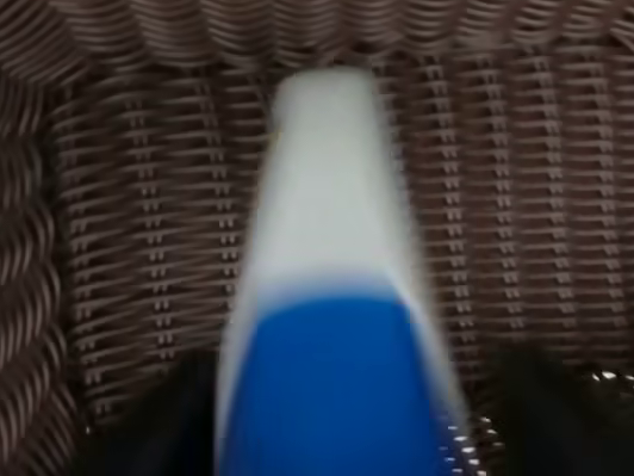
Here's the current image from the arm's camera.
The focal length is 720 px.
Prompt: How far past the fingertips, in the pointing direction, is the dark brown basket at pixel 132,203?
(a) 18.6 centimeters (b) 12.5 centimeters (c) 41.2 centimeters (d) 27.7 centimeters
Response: (b) 12.5 centimeters

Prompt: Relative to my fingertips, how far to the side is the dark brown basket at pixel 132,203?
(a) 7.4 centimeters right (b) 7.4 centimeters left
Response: (b) 7.4 centimeters left

